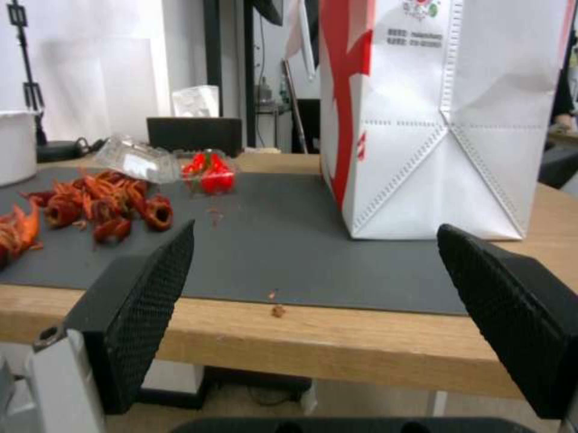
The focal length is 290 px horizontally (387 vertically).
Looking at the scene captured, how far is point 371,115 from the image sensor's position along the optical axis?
0.956 feet

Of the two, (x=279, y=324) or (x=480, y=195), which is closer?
(x=279, y=324)

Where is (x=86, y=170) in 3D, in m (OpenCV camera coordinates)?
(-0.422, -0.075, 0.596)

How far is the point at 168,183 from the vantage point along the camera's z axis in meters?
0.497

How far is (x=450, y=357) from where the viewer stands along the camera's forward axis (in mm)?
178

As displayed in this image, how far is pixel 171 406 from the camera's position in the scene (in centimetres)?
110.9

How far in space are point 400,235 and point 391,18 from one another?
166mm

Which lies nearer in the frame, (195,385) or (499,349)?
(499,349)

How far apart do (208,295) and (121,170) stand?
27.5 cm

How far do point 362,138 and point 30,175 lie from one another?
23.84 inches

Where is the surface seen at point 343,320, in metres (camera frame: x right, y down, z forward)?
(0.037, 0.054, 0.209)

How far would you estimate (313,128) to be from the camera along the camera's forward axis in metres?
2.679

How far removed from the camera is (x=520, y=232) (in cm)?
32.4

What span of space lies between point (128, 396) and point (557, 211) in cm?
55.7

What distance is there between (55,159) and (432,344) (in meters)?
0.825

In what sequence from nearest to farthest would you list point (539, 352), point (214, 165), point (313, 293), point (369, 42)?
point (539, 352) < point (313, 293) < point (369, 42) < point (214, 165)

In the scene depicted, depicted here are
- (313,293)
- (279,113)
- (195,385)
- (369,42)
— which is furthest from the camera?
(279,113)

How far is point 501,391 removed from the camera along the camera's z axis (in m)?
0.178

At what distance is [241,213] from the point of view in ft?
1.312

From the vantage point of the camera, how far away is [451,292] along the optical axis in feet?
0.779

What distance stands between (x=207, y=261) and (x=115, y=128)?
0.752 meters

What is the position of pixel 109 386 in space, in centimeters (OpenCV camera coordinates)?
(-4.4, 3.0, 7.0)

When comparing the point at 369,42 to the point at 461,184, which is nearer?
the point at 369,42
